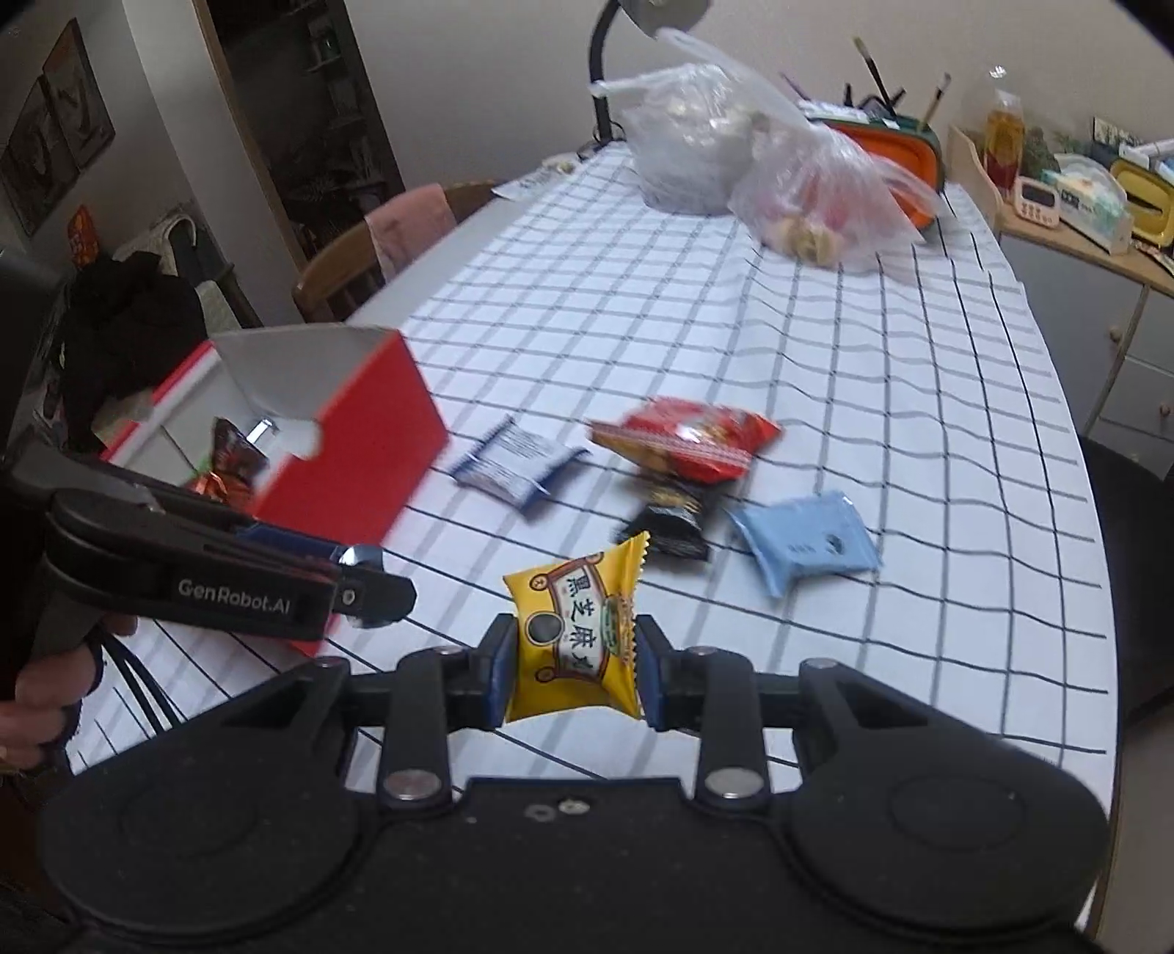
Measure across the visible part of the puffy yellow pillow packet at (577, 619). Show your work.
True span ≈ 4.1 cm
Edge pixels: (577, 558), (577, 709)
Span in pixels = 709 - 558 = 151 px
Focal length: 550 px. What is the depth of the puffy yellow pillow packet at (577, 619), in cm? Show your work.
Distance = focal length * true span / span in pixels = 550 * 4.1 / 151 = 14.9 cm
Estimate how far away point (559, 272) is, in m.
0.584
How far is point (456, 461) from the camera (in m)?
0.410
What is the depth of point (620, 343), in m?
0.471
